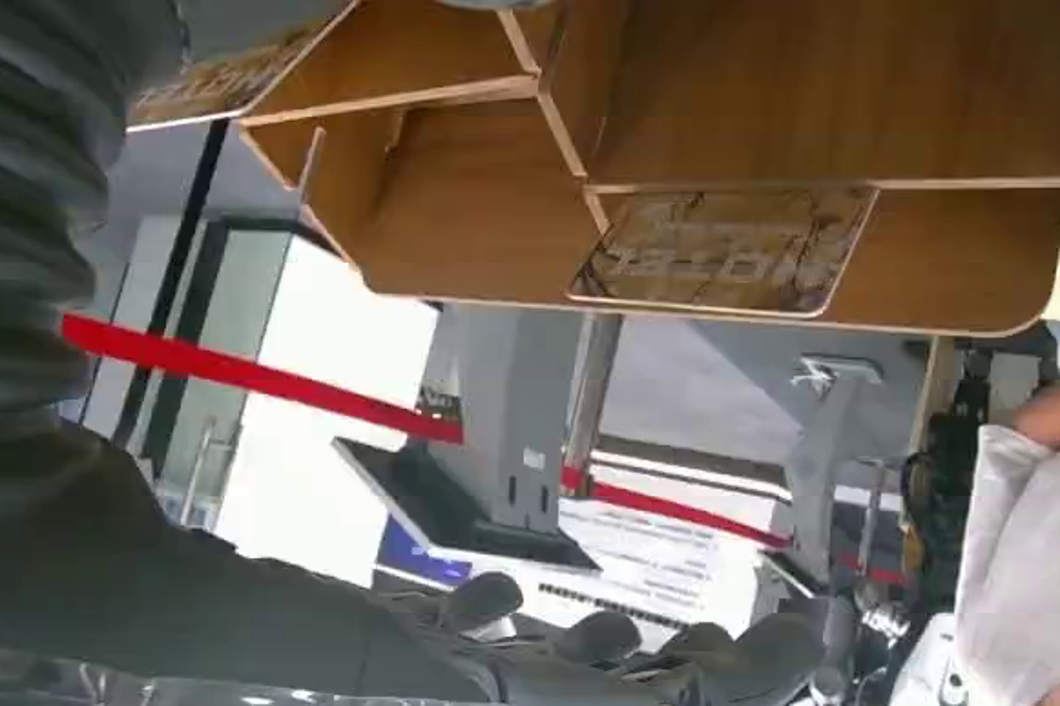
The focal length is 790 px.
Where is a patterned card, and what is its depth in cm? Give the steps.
Position in the image: (728, 250)
Edge pixels: (592, 250), (852, 250)
Apparent size = 852 - 592 = 260 px
True size ≈ 5.3 cm
Depth = focal length × true size / apparent size = 790 × 5.3 / 260 = 16.1 cm
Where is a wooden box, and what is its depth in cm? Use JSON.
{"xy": [794, 110], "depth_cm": 16.0}
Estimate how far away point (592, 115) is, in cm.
17.5
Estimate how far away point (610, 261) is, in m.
0.161
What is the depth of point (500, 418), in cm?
129.8
